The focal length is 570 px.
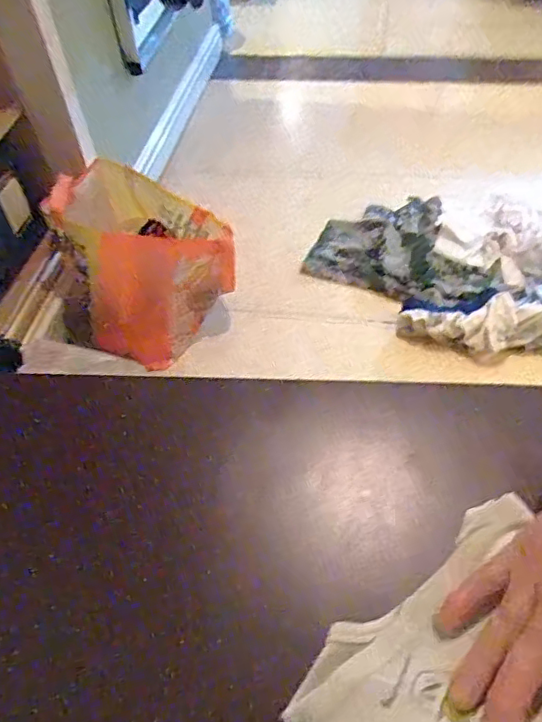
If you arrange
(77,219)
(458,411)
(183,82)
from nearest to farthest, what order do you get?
(458,411) → (77,219) → (183,82)

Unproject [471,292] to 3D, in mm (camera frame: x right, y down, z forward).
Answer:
(412, -141, 1179)

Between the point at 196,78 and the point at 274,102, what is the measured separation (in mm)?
346

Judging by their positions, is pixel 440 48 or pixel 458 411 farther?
pixel 440 48

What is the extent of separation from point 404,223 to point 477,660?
1.062 m

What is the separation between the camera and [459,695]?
1.155 ft

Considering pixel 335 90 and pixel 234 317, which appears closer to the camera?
pixel 234 317

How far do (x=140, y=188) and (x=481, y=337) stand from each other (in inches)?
27.62

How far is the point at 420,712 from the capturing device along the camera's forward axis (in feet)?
1.147

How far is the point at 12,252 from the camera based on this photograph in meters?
1.210

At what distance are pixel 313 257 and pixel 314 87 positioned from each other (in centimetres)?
88.0

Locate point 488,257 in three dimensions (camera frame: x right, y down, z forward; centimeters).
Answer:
(45.8, -21.8, 121.1)

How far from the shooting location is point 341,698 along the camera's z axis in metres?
0.354

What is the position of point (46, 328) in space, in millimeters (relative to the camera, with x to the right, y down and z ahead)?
(-430, -62, 1100)

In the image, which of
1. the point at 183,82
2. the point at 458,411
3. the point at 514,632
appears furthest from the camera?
the point at 183,82

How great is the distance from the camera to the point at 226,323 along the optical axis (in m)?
1.181

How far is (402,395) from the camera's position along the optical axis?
532 millimetres

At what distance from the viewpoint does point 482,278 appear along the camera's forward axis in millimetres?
1197

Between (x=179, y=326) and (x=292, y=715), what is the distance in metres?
0.835

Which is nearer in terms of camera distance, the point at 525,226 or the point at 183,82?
the point at 525,226

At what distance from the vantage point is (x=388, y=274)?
1230 mm

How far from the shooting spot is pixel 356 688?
0.356 metres

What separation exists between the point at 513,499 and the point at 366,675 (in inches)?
6.46
